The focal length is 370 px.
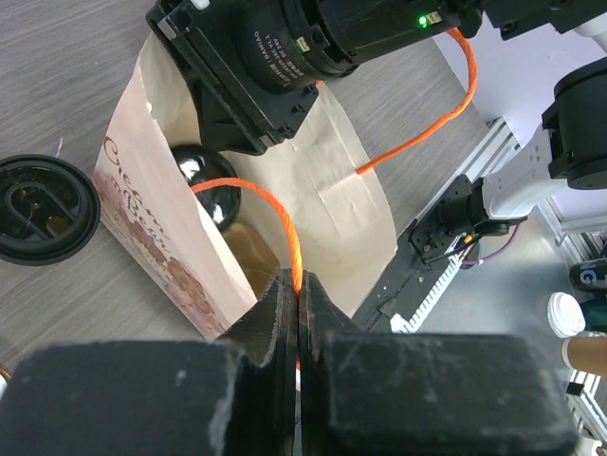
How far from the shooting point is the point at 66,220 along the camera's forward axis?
293 millimetres

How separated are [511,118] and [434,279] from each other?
432mm

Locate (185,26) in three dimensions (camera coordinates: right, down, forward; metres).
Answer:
(-0.058, -0.100, 0.181)

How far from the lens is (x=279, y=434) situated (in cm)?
6.9

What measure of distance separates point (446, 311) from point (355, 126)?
34.7 centimetres

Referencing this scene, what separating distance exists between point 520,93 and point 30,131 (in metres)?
0.838

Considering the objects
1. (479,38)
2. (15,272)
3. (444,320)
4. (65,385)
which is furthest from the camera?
(479,38)

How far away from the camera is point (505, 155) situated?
0.794m

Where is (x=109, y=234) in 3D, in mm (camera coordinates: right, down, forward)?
(-218, 5, 413)

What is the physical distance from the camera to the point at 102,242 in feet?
1.343

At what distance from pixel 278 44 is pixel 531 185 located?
35.3 centimetres

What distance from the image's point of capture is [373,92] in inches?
25.16

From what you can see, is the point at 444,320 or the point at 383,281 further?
the point at 444,320

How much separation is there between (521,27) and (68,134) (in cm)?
43.9

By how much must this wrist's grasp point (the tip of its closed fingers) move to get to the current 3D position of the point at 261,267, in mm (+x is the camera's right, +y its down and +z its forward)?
(-47, 25, 283)

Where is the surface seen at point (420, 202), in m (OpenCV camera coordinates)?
(0.203, -0.047, 0.650)

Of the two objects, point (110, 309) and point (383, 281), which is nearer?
point (110, 309)

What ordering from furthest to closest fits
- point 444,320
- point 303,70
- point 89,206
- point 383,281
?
1. point 444,320
2. point 383,281
3. point 89,206
4. point 303,70

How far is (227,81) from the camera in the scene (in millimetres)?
201

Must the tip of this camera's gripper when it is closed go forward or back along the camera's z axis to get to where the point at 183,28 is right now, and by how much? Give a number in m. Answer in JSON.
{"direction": "forward", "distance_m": 0.032}

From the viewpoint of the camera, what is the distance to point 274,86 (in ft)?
0.679

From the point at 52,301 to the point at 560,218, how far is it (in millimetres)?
982

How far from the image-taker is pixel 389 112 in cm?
65.0

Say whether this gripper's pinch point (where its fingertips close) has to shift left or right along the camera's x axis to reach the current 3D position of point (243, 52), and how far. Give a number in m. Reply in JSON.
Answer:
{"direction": "left", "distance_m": 0.029}

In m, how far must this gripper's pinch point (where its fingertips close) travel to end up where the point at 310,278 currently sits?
0.022

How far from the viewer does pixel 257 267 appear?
431 millimetres

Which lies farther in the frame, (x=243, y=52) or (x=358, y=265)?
(x=358, y=265)
